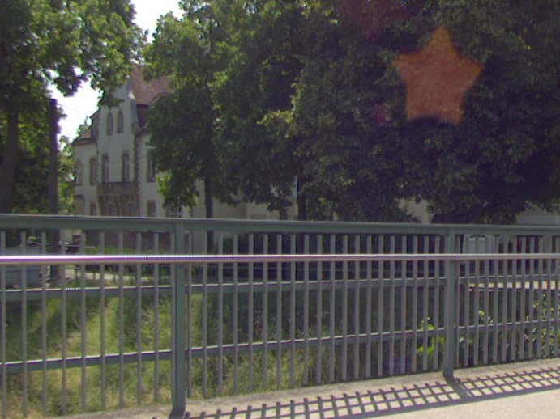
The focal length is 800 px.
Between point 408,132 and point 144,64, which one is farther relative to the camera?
point 144,64

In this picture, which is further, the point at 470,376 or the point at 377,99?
the point at 377,99

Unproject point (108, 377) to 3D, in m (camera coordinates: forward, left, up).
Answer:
(23.20, 4.72, -4.54)

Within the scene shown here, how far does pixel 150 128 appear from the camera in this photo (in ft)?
102

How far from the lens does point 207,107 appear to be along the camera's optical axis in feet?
106

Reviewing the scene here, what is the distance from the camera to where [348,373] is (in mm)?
16929

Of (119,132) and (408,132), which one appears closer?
(408,132)

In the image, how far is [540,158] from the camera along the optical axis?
2044cm

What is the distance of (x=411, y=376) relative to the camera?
49.4 ft

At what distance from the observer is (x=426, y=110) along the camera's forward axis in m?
19.6

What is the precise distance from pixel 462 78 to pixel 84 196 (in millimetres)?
54028

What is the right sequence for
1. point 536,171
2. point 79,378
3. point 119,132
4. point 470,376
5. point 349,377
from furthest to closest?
point 119,132 → point 79,378 → point 536,171 → point 349,377 → point 470,376

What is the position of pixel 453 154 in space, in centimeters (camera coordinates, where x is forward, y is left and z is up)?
(1807, -397, 122)

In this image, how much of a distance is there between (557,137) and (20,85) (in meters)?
28.1

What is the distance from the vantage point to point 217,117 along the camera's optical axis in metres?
31.6

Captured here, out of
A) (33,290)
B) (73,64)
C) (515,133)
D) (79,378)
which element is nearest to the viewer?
(515,133)

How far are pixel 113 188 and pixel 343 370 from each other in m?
48.1

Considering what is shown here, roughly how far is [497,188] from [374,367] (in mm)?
6263

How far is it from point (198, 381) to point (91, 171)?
1978 inches

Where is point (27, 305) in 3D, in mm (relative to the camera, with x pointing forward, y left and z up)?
(33784, 9945, -3721)

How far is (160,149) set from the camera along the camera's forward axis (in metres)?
30.7

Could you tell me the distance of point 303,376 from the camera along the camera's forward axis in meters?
17.7

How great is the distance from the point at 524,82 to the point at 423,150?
2.95 meters
